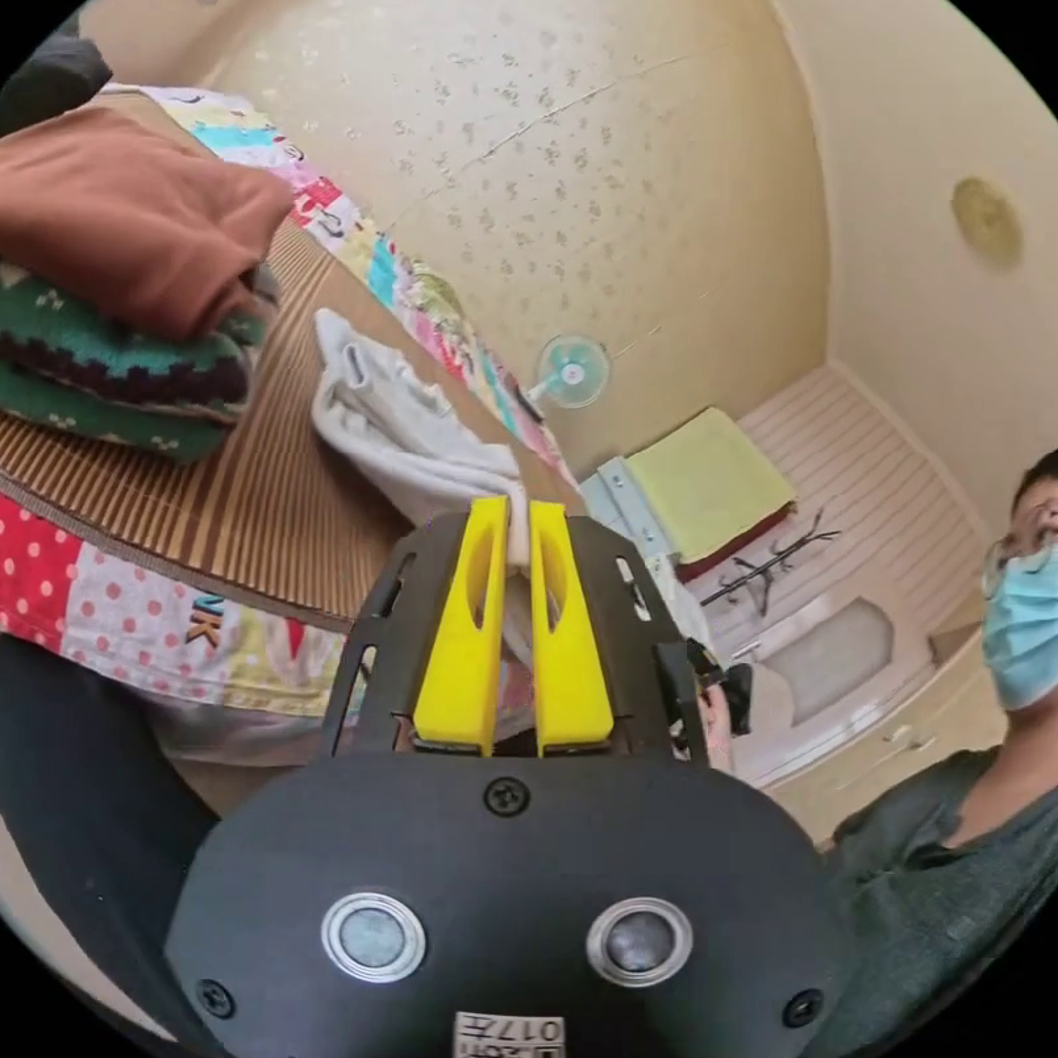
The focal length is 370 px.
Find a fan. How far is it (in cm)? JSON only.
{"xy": [573, 370], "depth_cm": 183.7}
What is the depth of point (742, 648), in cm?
224.0
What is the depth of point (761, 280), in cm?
192.6
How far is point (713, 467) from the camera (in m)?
2.60
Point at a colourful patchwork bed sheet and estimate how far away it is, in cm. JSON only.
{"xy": [288, 667], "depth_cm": 24.1}
